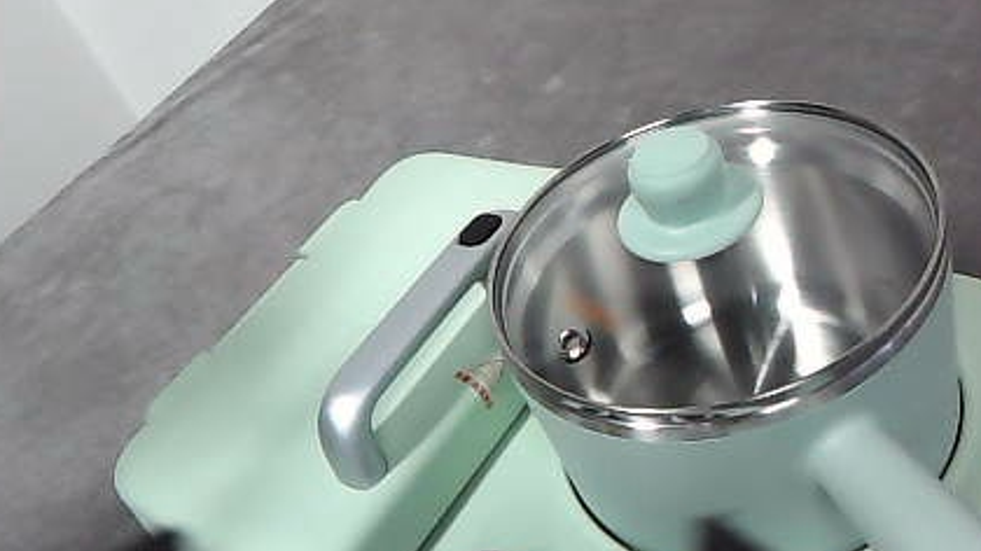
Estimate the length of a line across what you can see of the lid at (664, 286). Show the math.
Physical size ≈ 15.2 cm
Edges: (503, 340), (938, 195)
Size in the image = √((938 - 503)² + (340 - 195)²) = 459 px
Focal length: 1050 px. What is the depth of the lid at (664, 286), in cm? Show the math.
Distance from the camera = focal length × physical size / size in the image = 1050 × 15.2 / 459 = 34.8 cm
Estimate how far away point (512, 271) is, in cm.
40.3
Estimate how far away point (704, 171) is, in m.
0.336
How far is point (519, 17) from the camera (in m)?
0.856
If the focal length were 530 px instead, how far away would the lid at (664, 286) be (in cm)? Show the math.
Distance from the camera = focal length × physical size / size in the image = 530 × 15.2 / 459 = 17.6 cm
